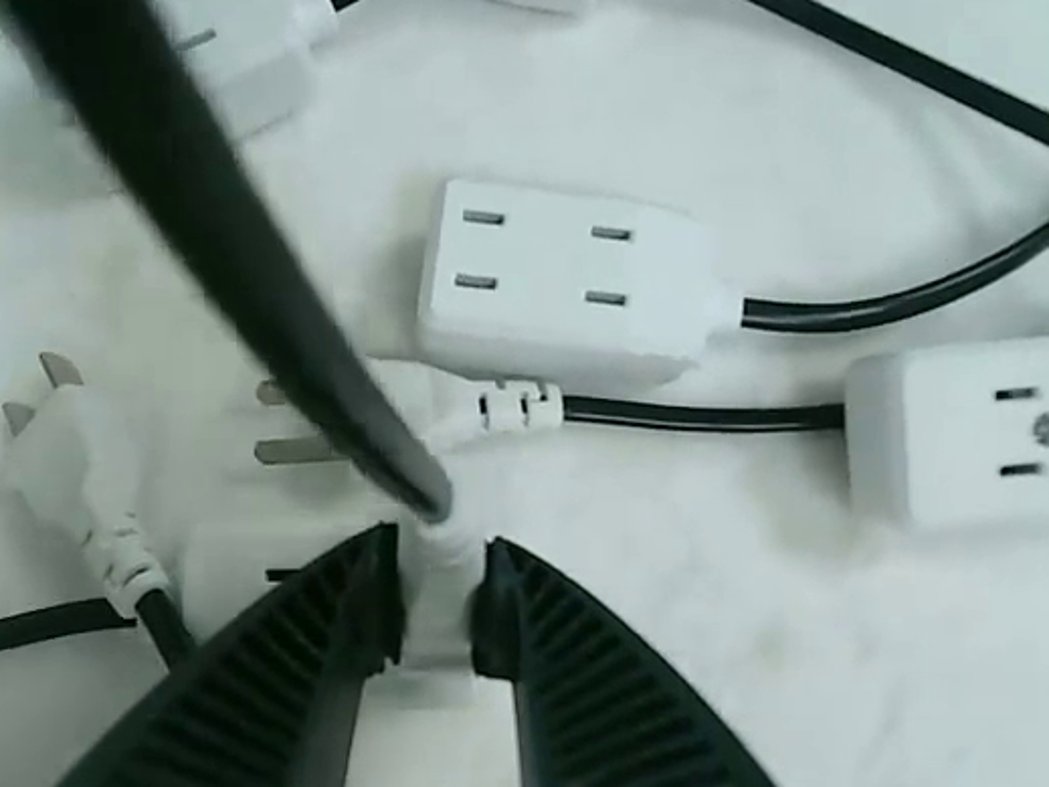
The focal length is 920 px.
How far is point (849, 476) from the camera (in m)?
0.164
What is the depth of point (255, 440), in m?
0.170
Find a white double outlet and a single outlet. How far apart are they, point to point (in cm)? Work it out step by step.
White double outlet: pixel (564, 284), depth ≈ 16.1 cm
Single outlet: pixel (979, 438), depth ≈ 15.4 cm
Gap across the image ≈ 7.3 cm
Depth gap = 16.1 - 15.4 = 0.7 cm
Straight-line distance = √(gap across the image² + depth gap²) = √(7.3² + 0.7²) = 7.3 cm
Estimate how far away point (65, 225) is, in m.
0.177
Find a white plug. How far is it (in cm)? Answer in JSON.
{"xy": [429, 614], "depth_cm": 13.2}
